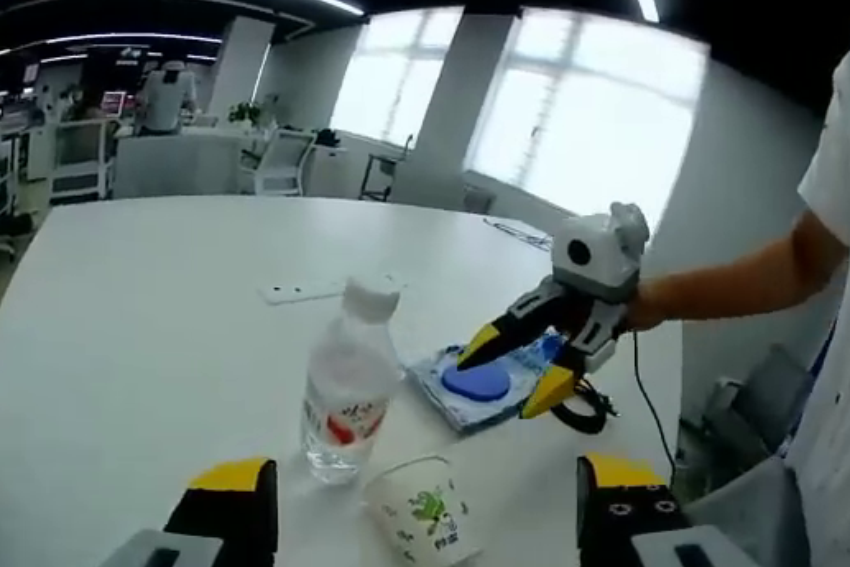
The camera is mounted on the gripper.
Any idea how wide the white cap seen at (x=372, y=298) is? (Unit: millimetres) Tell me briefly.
roughly 32 mm
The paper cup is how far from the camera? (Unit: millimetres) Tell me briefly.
208 mm.
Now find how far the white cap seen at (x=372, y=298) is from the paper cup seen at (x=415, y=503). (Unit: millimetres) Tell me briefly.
Looks like 140 mm.
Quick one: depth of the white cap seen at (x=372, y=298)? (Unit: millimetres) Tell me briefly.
193 mm from the camera.
